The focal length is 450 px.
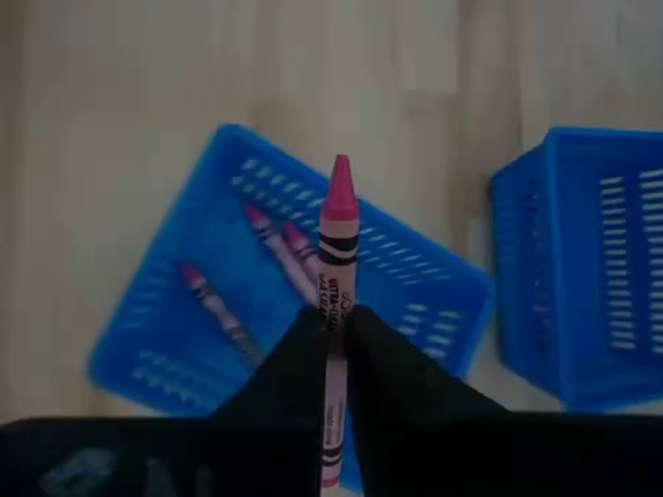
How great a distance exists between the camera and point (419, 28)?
0.275m

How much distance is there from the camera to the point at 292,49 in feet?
0.802

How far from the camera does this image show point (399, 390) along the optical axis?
0.067 m

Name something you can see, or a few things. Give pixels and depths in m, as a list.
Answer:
- pink paper-wrapped crayon [334,262]: 0.095 m
- tilted blue slotted plastic tray [163,338]: 0.211 m

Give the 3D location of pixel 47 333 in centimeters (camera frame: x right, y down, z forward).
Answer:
(-13.1, 3.9, 19.6)

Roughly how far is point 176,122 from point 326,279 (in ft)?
0.532

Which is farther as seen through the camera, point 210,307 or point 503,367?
point 503,367

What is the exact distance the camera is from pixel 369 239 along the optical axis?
0.220 metres

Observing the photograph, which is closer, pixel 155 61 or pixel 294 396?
pixel 294 396

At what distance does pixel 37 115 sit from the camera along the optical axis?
0.649 ft

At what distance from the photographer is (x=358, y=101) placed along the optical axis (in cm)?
25.8

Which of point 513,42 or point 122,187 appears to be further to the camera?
point 513,42

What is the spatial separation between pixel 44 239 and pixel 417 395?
0.198 meters

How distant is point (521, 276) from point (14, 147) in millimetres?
276

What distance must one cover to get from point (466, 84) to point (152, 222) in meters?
0.206

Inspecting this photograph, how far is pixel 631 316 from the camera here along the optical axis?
0.309 metres

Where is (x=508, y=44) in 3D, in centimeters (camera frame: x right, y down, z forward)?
(11.5, -13.2, 29.9)

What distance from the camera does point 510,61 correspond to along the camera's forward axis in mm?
299
